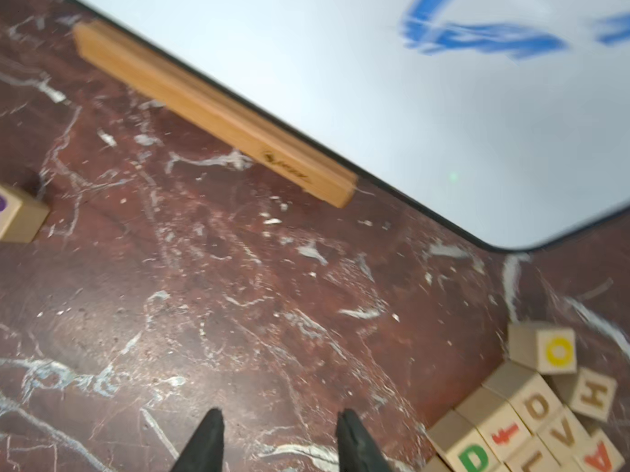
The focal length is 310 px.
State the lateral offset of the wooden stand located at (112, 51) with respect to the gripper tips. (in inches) left: 4.1
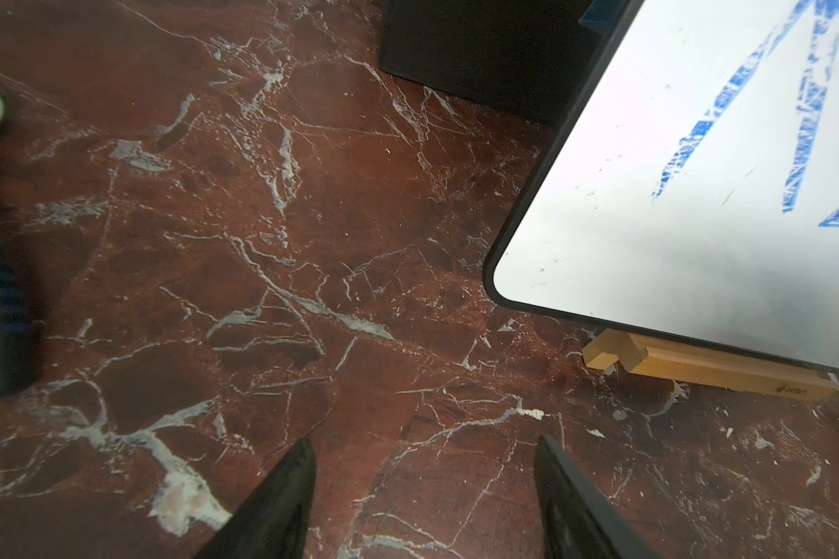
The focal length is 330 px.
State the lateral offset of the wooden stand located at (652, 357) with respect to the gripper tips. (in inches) right: 5.4
